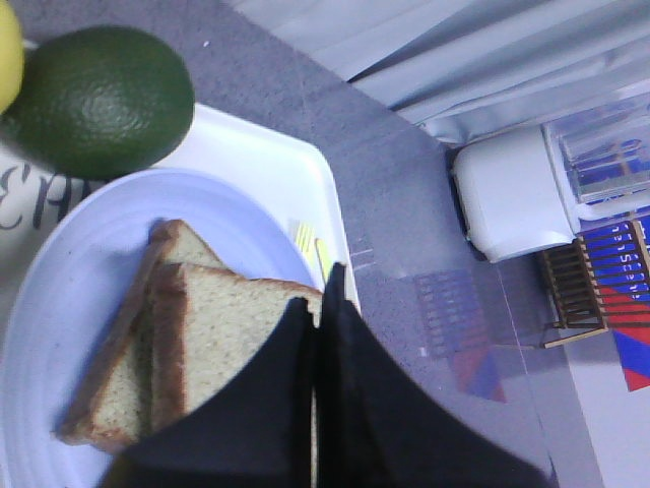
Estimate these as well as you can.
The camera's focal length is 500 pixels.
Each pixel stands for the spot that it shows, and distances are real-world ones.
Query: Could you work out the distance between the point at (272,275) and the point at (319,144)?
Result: Roughly 19.9 centimetres.
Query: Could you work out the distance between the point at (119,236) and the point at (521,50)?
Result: Roughly 57.0 centimetres.
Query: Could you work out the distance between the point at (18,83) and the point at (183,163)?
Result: Roughly 13.4 centimetres.
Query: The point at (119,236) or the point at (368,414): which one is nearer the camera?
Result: The point at (368,414) is the nearer one.
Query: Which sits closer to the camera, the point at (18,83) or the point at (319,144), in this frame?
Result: The point at (18,83) is closer to the camera.
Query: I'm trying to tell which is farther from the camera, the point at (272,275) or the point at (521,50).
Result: The point at (521,50) is farther.
